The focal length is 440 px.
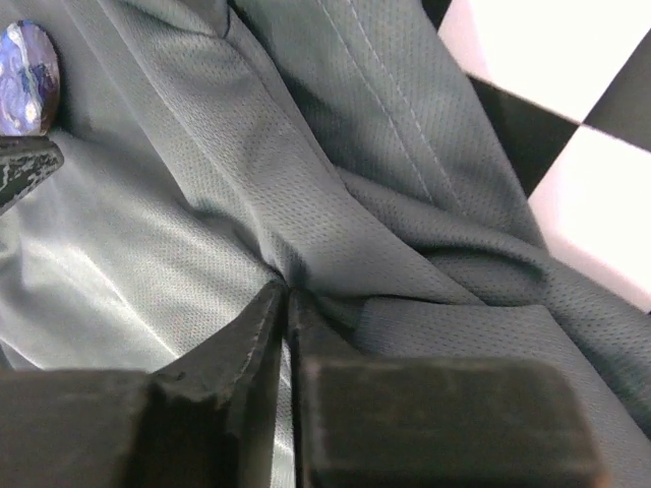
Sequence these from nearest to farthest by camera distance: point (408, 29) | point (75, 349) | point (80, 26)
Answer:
point (408, 29) → point (80, 26) → point (75, 349)

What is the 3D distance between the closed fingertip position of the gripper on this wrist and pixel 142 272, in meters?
0.053

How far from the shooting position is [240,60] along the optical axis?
11.0 centimetres

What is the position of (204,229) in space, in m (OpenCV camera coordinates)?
(-0.038, -0.005, 0.137)

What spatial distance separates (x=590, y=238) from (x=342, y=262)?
0.059 meters

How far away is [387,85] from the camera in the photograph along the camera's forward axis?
101 mm

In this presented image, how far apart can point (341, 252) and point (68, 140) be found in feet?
0.370

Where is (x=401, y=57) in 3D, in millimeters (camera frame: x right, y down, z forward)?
(16, -41, 96)

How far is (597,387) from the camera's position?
0.107 meters

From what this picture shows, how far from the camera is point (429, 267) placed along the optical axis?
0.357ft

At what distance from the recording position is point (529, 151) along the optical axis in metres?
0.102

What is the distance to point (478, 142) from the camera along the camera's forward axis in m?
0.101

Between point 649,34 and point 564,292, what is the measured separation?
2.14 inches

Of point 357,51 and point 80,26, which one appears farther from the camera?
point 80,26

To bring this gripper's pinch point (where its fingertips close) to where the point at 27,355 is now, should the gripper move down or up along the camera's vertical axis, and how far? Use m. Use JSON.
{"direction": "down", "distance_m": 0.039}

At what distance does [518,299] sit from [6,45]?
0.605 ft

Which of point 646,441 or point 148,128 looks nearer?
point 646,441

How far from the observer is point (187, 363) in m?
0.081

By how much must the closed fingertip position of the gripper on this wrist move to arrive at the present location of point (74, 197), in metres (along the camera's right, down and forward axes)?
(-0.082, -0.035, 0.012)

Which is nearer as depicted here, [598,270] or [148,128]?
[598,270]

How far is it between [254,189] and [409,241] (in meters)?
0.042

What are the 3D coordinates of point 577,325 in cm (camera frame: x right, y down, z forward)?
(5.9, 1.9, 10.5)

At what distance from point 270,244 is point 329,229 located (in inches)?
0.79

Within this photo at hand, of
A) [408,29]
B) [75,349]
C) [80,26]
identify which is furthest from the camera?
[75,349]

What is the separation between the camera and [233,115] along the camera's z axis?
0.364 ft

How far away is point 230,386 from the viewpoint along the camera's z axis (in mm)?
66

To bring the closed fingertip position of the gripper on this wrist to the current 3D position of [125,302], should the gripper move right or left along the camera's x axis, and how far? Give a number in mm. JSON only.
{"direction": "left", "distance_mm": 64}
